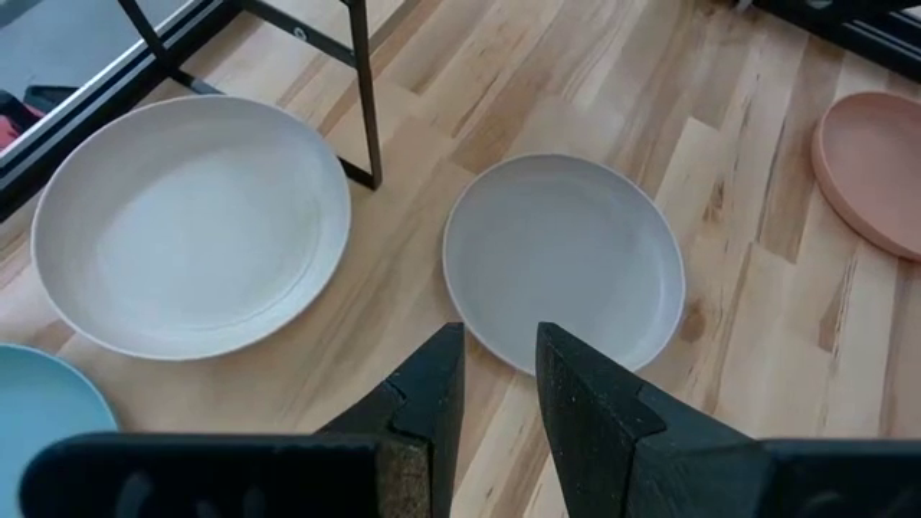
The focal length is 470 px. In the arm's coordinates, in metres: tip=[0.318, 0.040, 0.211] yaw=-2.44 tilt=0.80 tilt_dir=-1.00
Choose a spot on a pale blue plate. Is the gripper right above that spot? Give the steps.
Pale blue plate: at (55, 409)
Spot straight below the gripper: (437, 434)
Gap right in the picture ≈ -0.231 m
Gap up in the picture ≈ 0.010 m
Picture right, in the arm's axes = (cos(yaw), sin(yaw)) = (cos(-2.44), sin(-2.44)) = (-0.764, -0.645)
Picture up, in the arm's axes = (-sin(yaw), cos(yaw)) = (0.645, -0.764)
Move = gap right * picture right + gap up * picture up = -0.231 * (-0.764, -0.645) + 0.010 * (0.645, -0.764) = (0.183, 0.141) m
Goal = tip + move = (0.318, 0.040) + (0.183, 0.141) = (0.501, 0.181) m
Length of the move = sqrt(0.183^2 + 0.141^2) = 0.231 m
Lined up (within 0.02 m)? 0.231 >= 0.02, so no
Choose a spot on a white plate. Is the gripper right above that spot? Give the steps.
White plate: at (190, 229)
Spot straight below the gripper: (437, 434)
Gap right in the picture ≈ -0.185 m
Gap up in the picture ≈ 0.138 m
Picture right, in the arm's axes = (cos(yaw), sin(yaw)) = (cos(-2.44), sin(-2.44)) = (-0.764, -0.645)
Picture up, in the arm's axes = (-sin(yaw), cos(yaw)) = (0.645, -0.764)
Move = gap right * picture right + gap up * picture up = -0.185 * (-0.764, -0.645) + 0.138 * (0.645, -0.764) = (0.230, 0.014) m
Goal = tip + move = (0.318, 0.040) + (0.230, 0.014) = (0.548, 0.054) m
Length of the move = sqrt(0.230^2 + 0.014^2) = 0.230 m
Lined up (within 0.02 m)? 0.230 >= 0.02, so no
